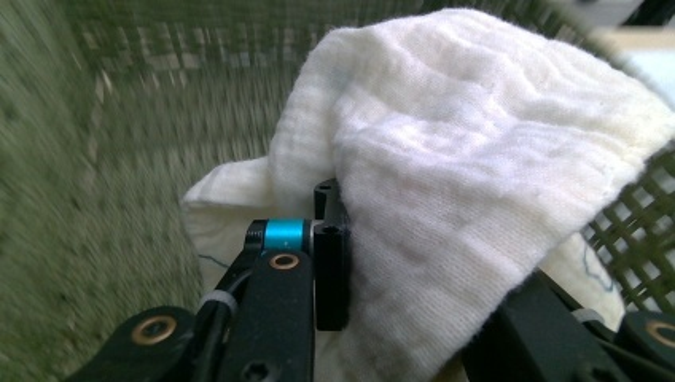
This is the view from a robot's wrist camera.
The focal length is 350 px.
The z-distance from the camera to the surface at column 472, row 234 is 68mm.
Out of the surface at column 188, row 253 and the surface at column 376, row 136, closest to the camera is the surface at column 376, row 136.
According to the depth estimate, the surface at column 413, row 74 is 103mm from the camera.
